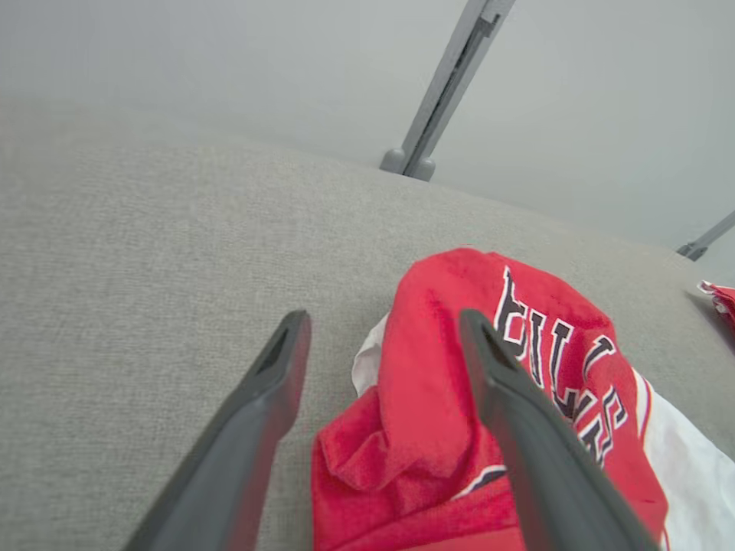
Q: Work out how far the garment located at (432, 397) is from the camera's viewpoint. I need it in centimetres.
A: 16.1cm
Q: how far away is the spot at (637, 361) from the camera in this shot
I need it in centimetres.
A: 32.9cm
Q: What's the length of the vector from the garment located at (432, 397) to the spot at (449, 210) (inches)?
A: 11.1in
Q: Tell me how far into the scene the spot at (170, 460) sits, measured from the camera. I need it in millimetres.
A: 170mm
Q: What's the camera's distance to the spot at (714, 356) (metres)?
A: 0.395m
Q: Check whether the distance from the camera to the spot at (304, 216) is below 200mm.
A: nope
